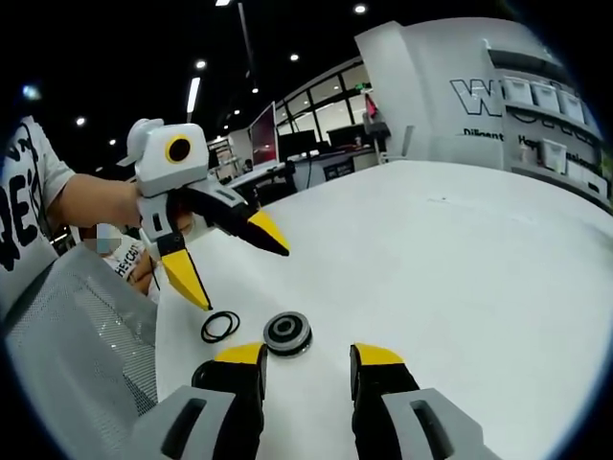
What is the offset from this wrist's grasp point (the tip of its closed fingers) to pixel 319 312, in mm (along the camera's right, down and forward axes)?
(6, 8, 73)

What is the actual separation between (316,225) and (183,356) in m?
0.326

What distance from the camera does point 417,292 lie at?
0.185m

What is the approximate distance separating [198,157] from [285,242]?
12.6 centimetres

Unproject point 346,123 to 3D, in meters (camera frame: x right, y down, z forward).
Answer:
(0.716, -2.361, 3.378)

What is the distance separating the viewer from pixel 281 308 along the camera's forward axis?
21.8cm

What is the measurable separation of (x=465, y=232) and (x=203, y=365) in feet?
1.261

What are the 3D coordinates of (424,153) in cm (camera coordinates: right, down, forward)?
(126.2, -99.3, 178.9)

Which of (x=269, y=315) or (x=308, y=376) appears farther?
(x=269, y=315)

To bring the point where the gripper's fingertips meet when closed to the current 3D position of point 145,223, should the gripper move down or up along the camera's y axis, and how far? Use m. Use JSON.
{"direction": "up", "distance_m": 0.080}

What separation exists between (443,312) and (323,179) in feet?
7.187

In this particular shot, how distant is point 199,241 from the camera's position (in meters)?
0.521

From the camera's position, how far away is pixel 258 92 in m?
3.423

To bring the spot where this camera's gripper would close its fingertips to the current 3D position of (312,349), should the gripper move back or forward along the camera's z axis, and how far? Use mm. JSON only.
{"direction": "forward", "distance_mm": 34}

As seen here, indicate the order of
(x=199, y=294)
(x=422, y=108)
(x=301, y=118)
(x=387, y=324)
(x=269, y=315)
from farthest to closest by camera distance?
(x=301, y=118) > (x=422, y=108) > (x=269, y=315) > (x=387, y=324) > (x=199, y=294)

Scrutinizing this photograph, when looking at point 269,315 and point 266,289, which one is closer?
point 269,315

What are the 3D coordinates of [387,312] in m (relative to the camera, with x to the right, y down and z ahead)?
(0.074, 0.065, 0.175)

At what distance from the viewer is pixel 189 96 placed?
2153mm

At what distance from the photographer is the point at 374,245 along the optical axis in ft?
0.943

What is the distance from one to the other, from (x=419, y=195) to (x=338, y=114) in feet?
12.683

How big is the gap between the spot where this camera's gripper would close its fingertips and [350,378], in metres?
0.048

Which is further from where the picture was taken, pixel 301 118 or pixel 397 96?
pixel 301 118

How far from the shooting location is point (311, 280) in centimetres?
25.1

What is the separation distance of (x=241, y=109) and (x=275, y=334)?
5541 mm

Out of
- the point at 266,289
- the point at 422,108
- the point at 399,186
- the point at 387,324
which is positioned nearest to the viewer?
the point at 387,324

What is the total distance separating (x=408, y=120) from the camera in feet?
5.966

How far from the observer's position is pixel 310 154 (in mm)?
2714
